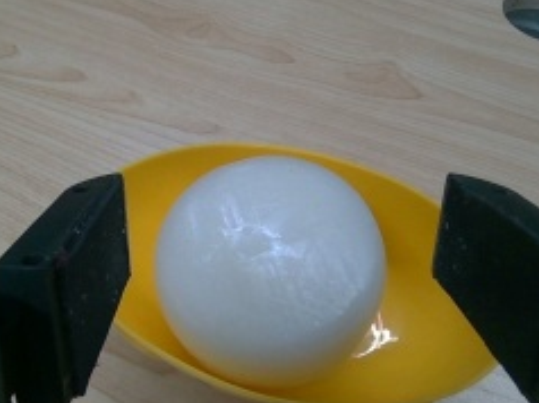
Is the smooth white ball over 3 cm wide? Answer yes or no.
yes
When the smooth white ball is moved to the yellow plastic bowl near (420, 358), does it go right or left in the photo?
right
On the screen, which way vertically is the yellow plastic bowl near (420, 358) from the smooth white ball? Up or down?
down
